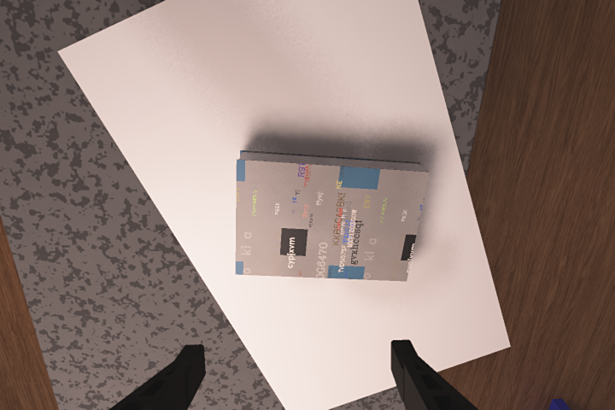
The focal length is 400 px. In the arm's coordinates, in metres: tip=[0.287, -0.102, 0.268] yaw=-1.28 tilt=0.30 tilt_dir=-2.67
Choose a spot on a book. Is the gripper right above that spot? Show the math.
Book: pixel (326, 216)
Going straight down, the gripper lands at: (292, 153)
Error right in the picture ≈ 0.034 m
Error up in the picture ≈ -0.062 m
Picture right, in the arm's axes = (cos(yaw), sin(yaw)) = (cos(-1.28), sin(-1.28)) = (0.287, -0.958)
Picture up, in the arm's axes = (-sin(yaw), cos(yaw)) = (0.958, 0.287)
Move = error right * picture right + error up * picture up = 0.034 * (0.287, -0.958) + (-0.062) * (0.958, 0.287) = (-0.050, -0.050) m
Goal = tip + move = (0.287, -0.102) + (-0.050, -0.050) = (0.237, -0.152) m
Length of the move = sqrt((-0.050)^2 + (-0.050)^2) = 0.071 m
Lined up (within 0.02 m)? 0.071 >= 0.02, so no
